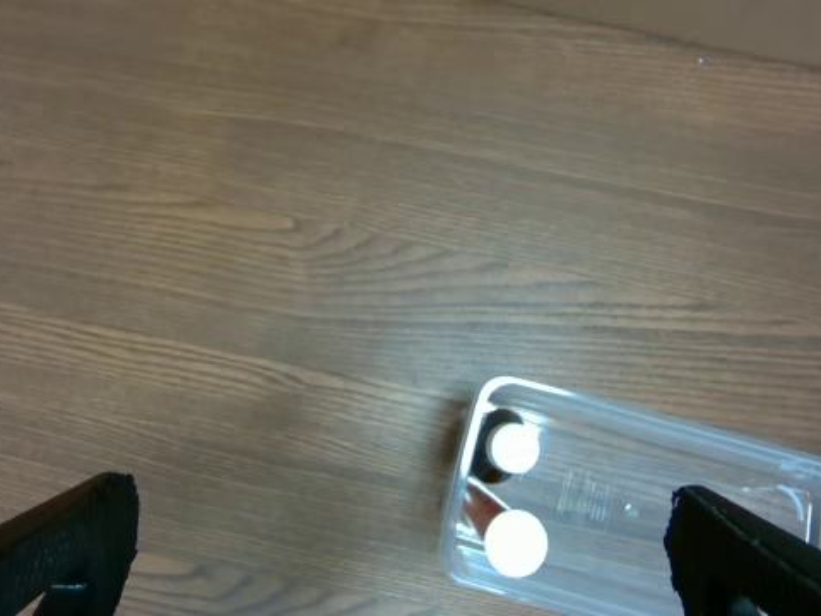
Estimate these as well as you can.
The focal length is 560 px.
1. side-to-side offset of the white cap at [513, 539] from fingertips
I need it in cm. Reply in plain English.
Seen from the wrist camera, the white cap at [513, 539] is offset from the fingertips by 6.2 centimetres right.
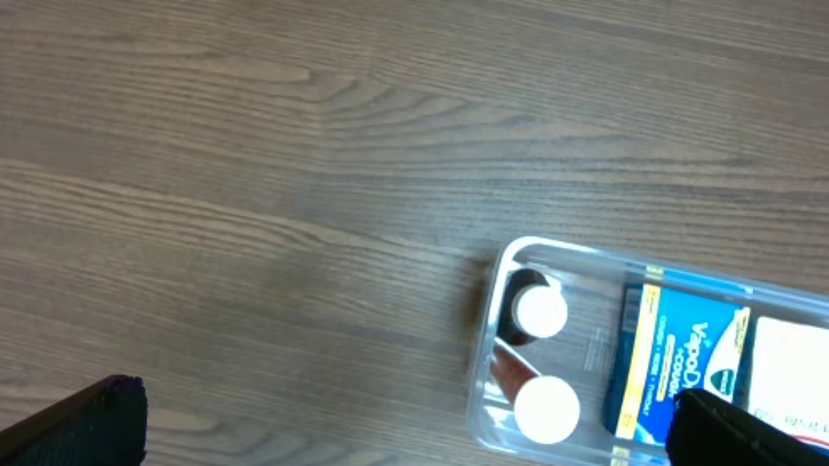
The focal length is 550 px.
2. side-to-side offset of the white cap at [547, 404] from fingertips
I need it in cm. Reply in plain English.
Seen from the wrist camera, the white cap at [547, 404] is offset from the fingertips by 7.4 centimetres right.
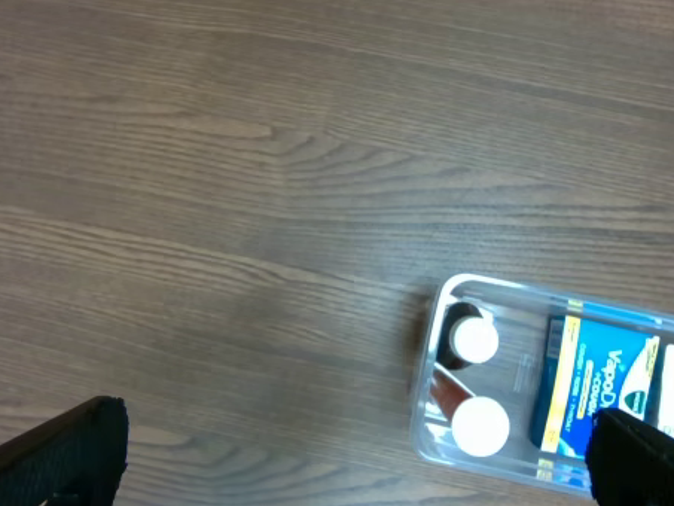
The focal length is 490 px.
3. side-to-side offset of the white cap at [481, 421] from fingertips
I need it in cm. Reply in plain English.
Seen from the wrist camera, the white cap at [481, 421] is offset from the fingertips by 7.4 centimetres right.
